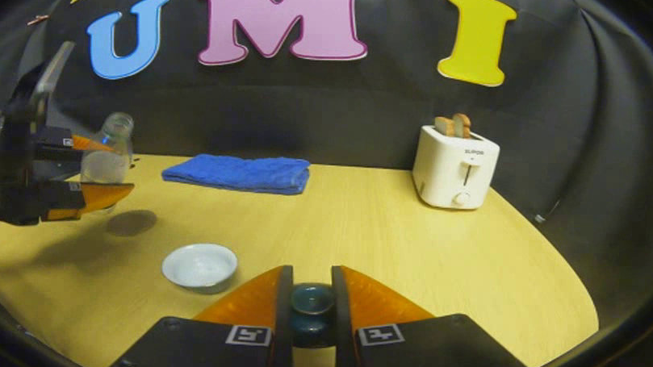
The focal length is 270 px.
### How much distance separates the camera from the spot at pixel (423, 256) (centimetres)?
33.3 cm, roughly.

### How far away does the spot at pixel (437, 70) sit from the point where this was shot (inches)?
I'd estimate 19.5 in.

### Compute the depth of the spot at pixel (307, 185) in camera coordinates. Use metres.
Depth: 0.558 m.

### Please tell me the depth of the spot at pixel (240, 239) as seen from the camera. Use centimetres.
Its depth is about 35.8 cm.

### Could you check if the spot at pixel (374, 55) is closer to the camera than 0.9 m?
Yes.

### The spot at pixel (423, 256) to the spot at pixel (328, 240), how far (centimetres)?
Roughly 14.1 cm.

